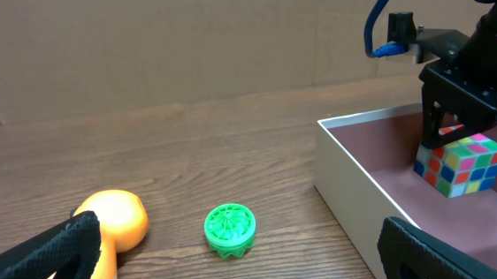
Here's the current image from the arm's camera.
How distant is the box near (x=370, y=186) from the gripper fingertips? Reply in plain English. Distance from the fingertips to the box: 169 mm.
Sideways distance, fingertips to the cube? Reply in plain English. The lateral shift required before the jaws line up with the cube is 226 mm right.
How far is the green cap from my fingertips? Reply in plain English. The distance from the fingertips to the green cap is 200 mm.
With respect to the gripper, is the orange toy located on the left or on the right? Reply in plain English. With respect to the fingers, the orange toy is located on the left.
